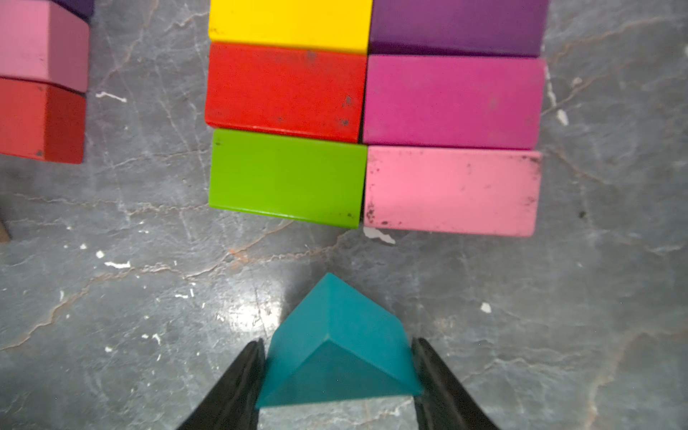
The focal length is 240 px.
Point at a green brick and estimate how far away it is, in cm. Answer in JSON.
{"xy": [285, 176], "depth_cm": 9.2}
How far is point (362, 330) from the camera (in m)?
0.080
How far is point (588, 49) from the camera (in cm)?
9.3
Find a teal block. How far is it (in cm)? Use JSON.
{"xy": [366, 359], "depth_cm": 7.1}
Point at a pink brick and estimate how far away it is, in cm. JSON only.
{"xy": [471, 191], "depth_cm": 8.6}
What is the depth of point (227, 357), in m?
0.115
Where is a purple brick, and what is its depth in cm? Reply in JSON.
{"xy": [414, 27], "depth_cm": 8.5}
